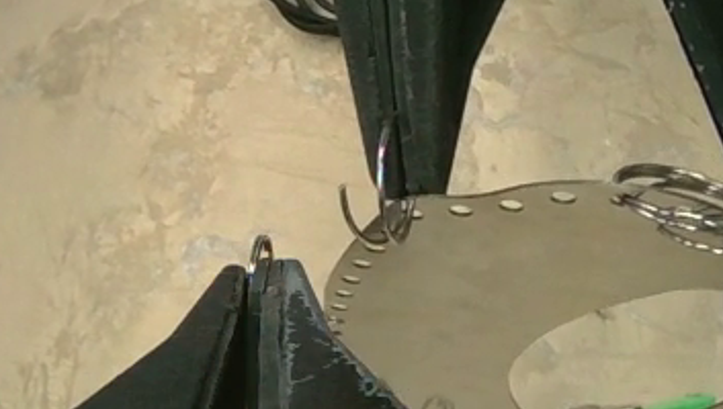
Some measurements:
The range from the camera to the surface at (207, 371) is 98 mm.
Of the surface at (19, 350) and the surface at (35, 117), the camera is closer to the surface at (19, 350).
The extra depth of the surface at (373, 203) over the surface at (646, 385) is 96 mm.
